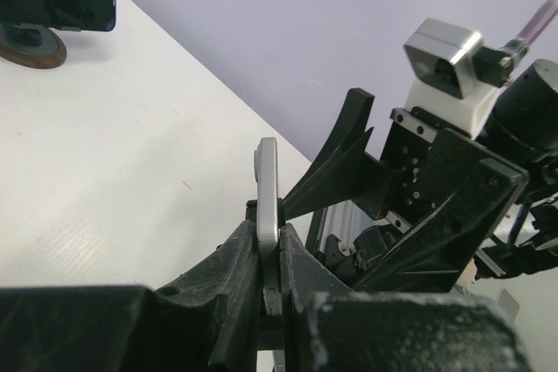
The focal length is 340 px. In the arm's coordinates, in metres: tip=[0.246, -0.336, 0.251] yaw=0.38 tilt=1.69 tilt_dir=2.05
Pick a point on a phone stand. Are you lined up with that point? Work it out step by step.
Phone stand: pixel (31, 46)
Where the gripper would land if it went straight down: below the image
Offset right in the image ≈ -0.224 m
Offset up in the image ≈ 0.322 m
Image right, in the arm's axes = (cos(yaw), sin(yaw)) = (cos(0.38), sin(0.38)) = (0.929, 0.371)
Image up, in the arm's axes = (-sin(yaw), cos(yaw)) = (-0.371, 0.929)
Move = offset right × image right + offset up × image up = -0.224 × (0.929, 0.371) + 0.322 × (-0.371, 0.929) = (-0.328, 0.216) m
Goal = tip + move = (0.246, -0.336) + (-0.328, 0.216) = (-0.082, -0.120) m
Distance to move = √((-0.328)² + 0.216²) = 0.393 m
Lined up (within 0.02 m)? 0.393 ≥ 0.02, so no
